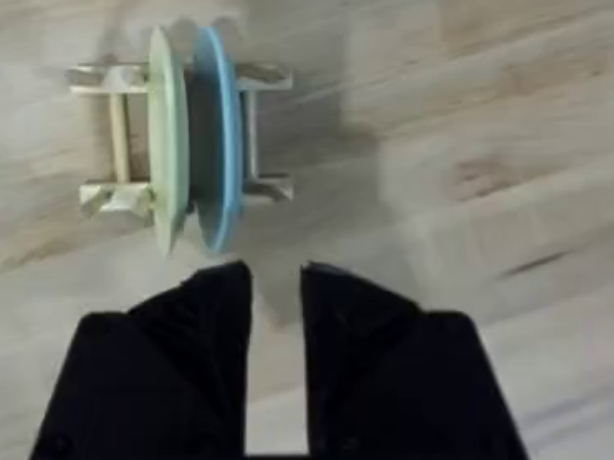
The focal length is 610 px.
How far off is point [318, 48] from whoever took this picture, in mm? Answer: 369 mm
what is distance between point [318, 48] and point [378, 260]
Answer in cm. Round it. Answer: 14 cm
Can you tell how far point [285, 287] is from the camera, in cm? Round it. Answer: 40 cm
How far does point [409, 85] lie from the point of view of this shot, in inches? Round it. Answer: 15 in
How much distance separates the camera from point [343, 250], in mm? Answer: 399 mm
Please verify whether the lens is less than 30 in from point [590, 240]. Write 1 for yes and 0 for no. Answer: 1
